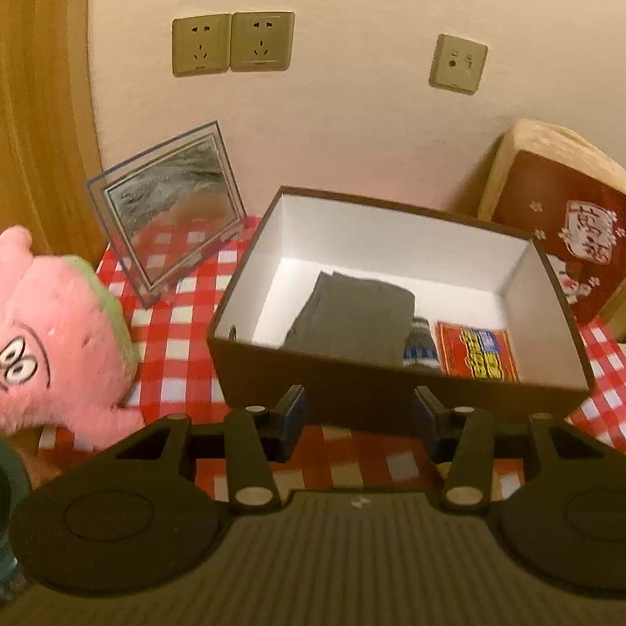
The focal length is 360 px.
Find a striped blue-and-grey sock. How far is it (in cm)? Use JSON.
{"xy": [422, 345], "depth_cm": 40.9}
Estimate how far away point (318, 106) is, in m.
0.48
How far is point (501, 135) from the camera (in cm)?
55.9
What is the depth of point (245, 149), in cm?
50.4
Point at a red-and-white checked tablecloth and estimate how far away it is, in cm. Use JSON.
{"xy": [178, 337], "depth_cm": 38.8}
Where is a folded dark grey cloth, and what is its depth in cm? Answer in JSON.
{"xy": [354, 313], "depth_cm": 43.3}
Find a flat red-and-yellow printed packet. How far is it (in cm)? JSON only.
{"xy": [477, 349], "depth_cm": 43.7}
